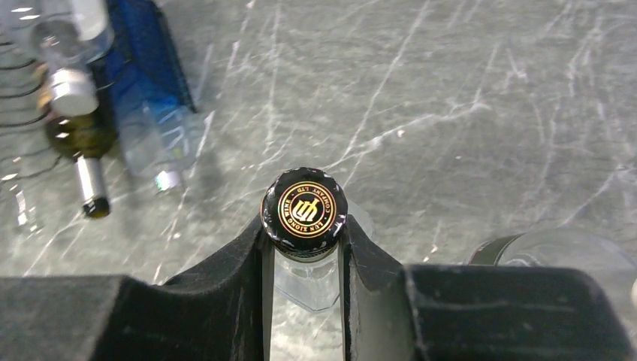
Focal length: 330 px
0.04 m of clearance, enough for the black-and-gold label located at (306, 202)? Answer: Yes.
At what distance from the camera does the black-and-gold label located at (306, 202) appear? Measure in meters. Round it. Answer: 0.11 m.
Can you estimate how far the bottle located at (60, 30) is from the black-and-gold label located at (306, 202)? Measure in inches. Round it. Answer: 14 in.
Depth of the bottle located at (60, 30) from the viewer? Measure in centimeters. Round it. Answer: 32 cm.
